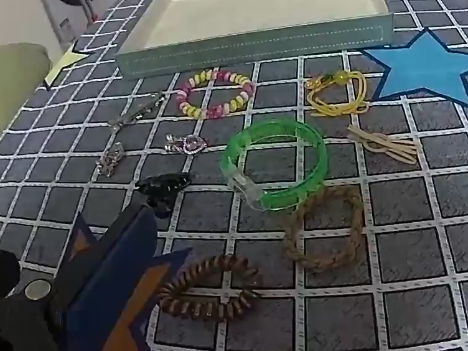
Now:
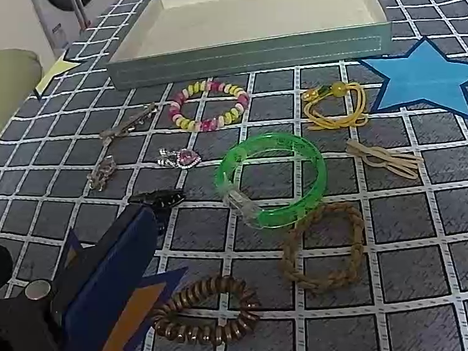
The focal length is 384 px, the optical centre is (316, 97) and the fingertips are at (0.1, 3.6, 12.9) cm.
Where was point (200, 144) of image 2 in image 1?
[205, 130]
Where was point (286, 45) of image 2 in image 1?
[290, 36]
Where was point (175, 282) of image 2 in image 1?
[180, 262]
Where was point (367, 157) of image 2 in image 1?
[367, 143]
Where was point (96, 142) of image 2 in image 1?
[105, 130]
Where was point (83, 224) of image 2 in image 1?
[91, 208]
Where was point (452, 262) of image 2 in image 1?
[449, 245]
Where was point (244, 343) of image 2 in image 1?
[246, 320]
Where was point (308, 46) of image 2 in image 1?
[312, 36]
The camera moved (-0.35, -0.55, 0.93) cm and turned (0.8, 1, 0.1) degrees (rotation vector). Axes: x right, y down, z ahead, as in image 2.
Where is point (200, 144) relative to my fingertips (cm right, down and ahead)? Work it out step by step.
Match in image 1: (205, 130)
Lens distortion: small
Without the rotation = (205, 130) rotated by (-0.8, -1, -0.1) degrees = (198, 136)
Disparity in y = 136 - 144 = -8 px, too small to triangulate
Depth by eye ≈ 29.5 cm
Right of the camera ≈ -9.3 cm
Down from the camera ≈ 3.7 cm
From the fingertips = (right, down, depth) - fingertips = (-9.3, 3.7, 29.5) - (0.1, 3.6, 12.9) = (-9.4, 0.1, 16.6) cm
Between the fingers? no
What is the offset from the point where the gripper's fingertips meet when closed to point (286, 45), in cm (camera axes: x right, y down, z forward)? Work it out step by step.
Match in image 1: (290, 36)
Lens distortion: small
Without the rotation = (290, 36) rotated by (-0.8, -1, -0.1) degrees = (283, 41)
Disparity in y = 41 - 45 = -4 px, too small to triangulate
Depth by eye ≈ 35.3 cm
Right of the camera = (x - centre x) × depth / focal length = (286 - 316) × 35.3 / 384 = -2.8 cm
Down from the camera = (y - centre y) × depth / focal length = (45 - 97) × 35.3 / 384 = -4.8 cm
From the fingertips = (right, down, depth) - fingertips = (-2.8, -4.8, 35.3) - (0.1, 3.6, 12.9) = (-2.9, -8.4, 22.4) cm
Between the fingers? no
